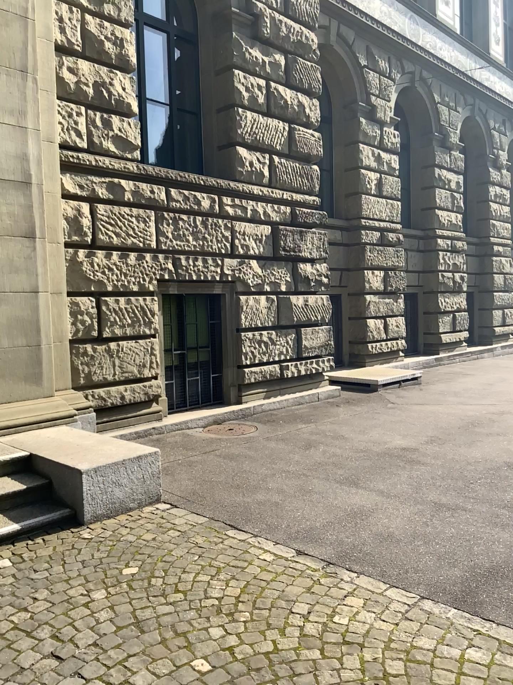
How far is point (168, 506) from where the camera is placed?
4383 millimetres

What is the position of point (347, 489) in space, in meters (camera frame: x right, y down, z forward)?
(0.73, 1.22, 4.50)

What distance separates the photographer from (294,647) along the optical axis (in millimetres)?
2521

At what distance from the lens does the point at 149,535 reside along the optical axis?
377cm

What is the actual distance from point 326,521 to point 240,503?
70 cm

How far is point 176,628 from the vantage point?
8.81ft

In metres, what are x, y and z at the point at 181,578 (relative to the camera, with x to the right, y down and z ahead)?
(-0.41, 1.34, 3.16)

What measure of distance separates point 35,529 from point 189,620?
61.7 inches

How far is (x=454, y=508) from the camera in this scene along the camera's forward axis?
4.10 meters

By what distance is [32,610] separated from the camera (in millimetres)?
2883

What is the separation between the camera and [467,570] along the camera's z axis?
127 inches

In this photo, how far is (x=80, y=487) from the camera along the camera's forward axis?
4023mm

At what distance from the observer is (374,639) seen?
2.59 metres

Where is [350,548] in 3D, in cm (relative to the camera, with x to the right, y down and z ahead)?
(58, 131, 350)

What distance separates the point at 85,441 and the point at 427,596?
2869 millimetres
